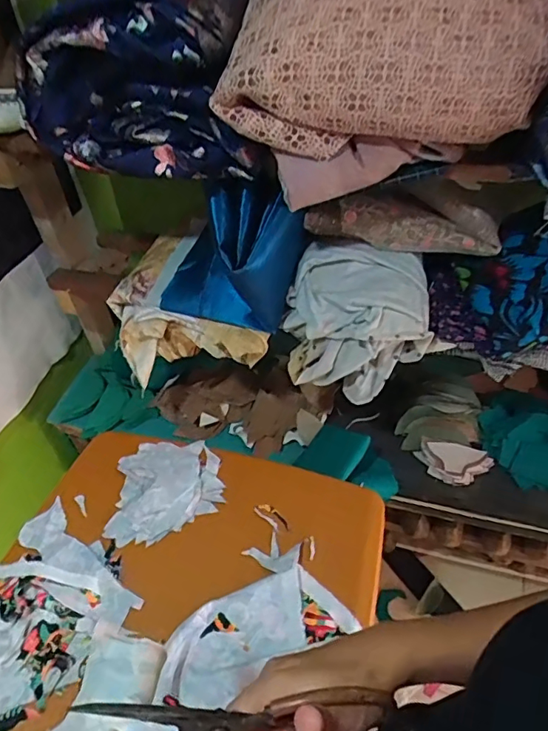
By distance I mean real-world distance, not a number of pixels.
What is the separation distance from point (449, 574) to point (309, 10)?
1.217 meters

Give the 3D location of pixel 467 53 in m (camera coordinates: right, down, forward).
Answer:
(0.175, -0.283, 0.474)

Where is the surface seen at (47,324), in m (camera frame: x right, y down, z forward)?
(-0.469, -0.084, 1.042)

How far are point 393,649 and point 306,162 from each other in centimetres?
46.9

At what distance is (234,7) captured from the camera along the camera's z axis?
54.6cm

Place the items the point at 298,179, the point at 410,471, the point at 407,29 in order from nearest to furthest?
1. the point at 407,29
2. the point at 298,179
3. the point at 410,471

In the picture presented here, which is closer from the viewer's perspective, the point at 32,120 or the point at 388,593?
the point at 32,120

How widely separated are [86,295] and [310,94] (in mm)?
595

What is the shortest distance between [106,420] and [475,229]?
28.04 inches

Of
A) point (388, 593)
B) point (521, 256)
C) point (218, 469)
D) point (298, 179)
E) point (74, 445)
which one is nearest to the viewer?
point (298, 179)

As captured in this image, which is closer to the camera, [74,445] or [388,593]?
[74,445]

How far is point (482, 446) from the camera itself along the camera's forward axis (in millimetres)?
871

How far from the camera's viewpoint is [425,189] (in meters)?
0.664

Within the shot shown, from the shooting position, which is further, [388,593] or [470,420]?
[388,593]

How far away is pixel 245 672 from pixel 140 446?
0.377 m

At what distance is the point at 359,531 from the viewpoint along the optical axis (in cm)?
74.0

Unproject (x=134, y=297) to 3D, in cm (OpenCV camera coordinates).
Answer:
(-20.6, -10.0, 75.1)

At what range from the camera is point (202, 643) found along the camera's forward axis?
1.901 ft

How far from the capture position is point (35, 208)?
87.6 cm

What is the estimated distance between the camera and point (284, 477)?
72.9 cm

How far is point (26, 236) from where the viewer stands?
0.913m

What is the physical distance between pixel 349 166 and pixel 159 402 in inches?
23.16

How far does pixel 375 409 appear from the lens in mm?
936
